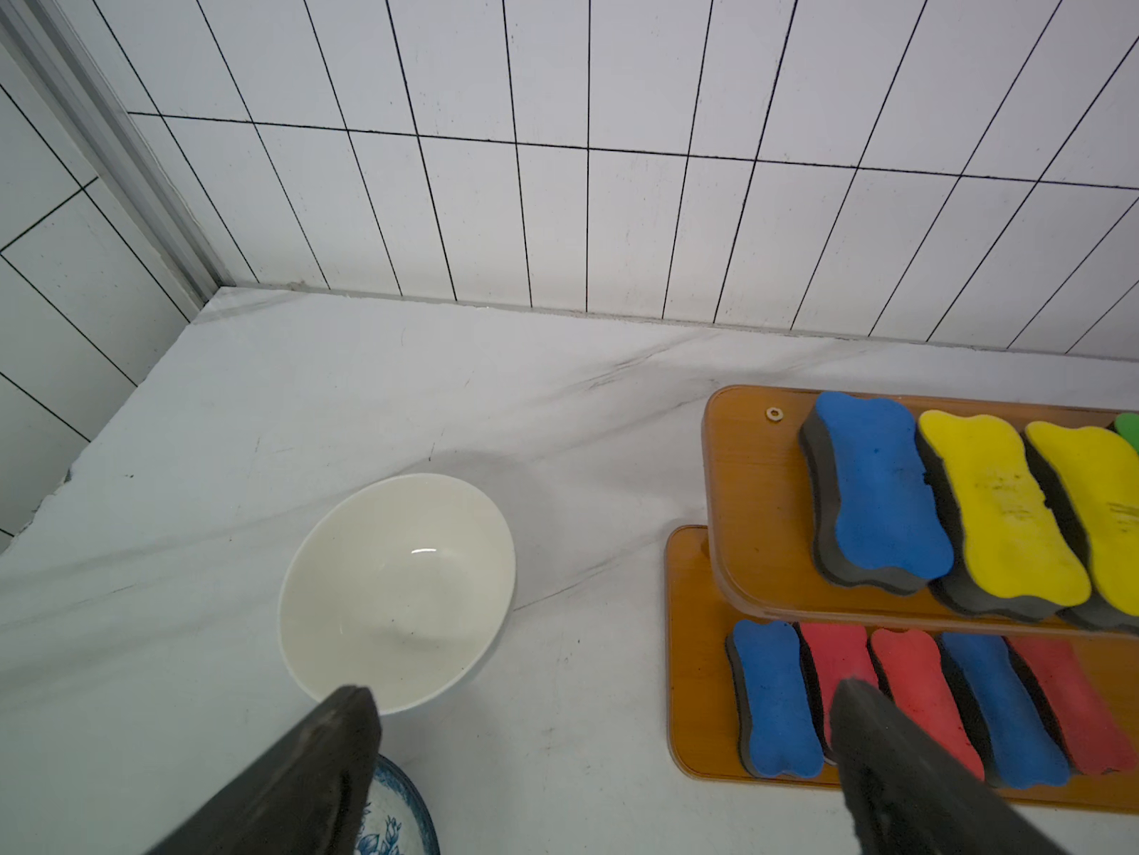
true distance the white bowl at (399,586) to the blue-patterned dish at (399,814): 111 millimetres
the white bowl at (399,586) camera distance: 297 millimetres
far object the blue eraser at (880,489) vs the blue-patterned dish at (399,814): the blue-patterned dish
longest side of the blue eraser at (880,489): 67 millimetres
